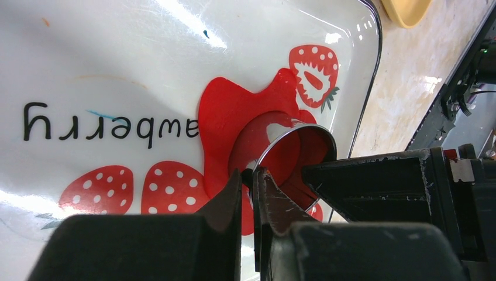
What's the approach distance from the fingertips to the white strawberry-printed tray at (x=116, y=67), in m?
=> 0.016 m from the fingertips.
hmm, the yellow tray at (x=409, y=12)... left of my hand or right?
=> Easy: right.
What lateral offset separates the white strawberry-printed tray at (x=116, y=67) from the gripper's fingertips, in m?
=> 0.061 m left to line up with the white strawberry-printed tray at (x=116, y=67).
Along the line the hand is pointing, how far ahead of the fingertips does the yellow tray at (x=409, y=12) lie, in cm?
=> Close to 16.7 cm.
